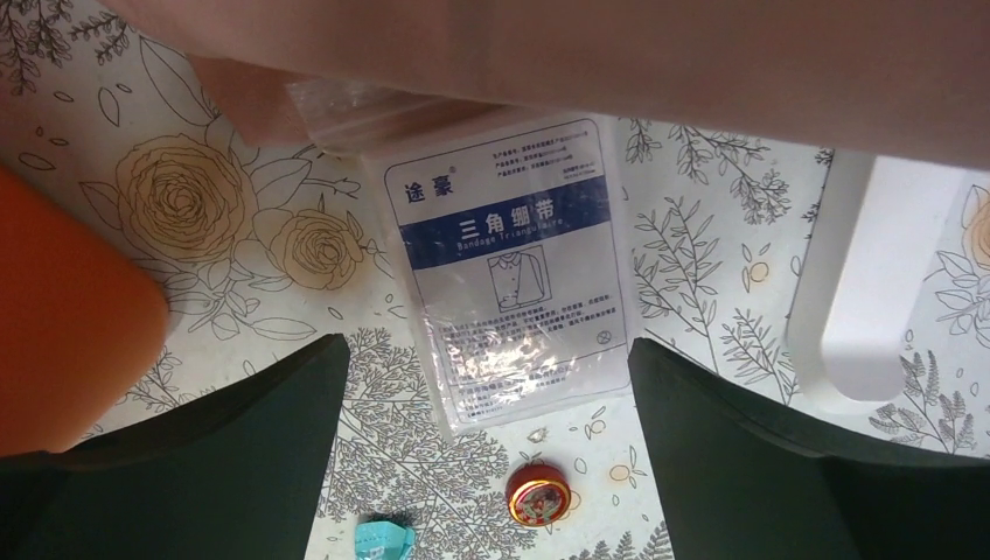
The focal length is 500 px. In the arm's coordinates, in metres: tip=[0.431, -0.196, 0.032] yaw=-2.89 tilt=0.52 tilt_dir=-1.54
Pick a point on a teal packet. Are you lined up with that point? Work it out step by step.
Teal packet: at (383, 539)
Spot straight below the gripper: (489, 346)
Gap right in the image ≈ -0.041 m
Gap up in the image ≈ -0.095 m
Image right, in the arm's axes = (cos(yaw), sin(yaw)) = (cos(-2.89), sin(-2.89)) = (-0.969, -0.249)
Image up, in the arm's axes = (-sin(yaw), cos(yaw)) = (0.249, -0.969)
Move = gap right × image right + gap up × image up = -0.041 × (-0.969, -0.249) + (-0.095) × (0.249, -0.969) = (0.016, 0.102) m
New position = tip + move = (0.431, -0.196) + (0.016, 0.102) = (0.447, -0.094) m
Distance to move = √(0.016² + 0.102²) = 0.103 m
Lined up (within 0.02 m)? 0.103 ≥ 0.02, so no
